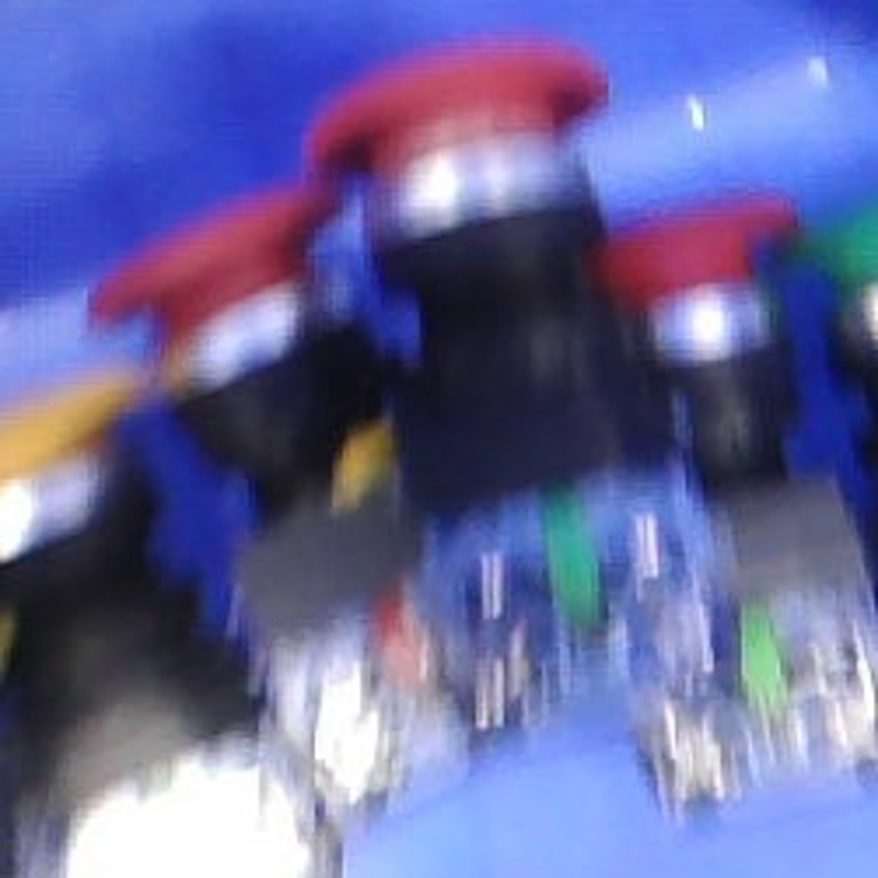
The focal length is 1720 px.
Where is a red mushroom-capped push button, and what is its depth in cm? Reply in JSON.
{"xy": [477, 89], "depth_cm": 19.1}
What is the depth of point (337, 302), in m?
0.21
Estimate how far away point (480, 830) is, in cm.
23.6
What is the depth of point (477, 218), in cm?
19.1
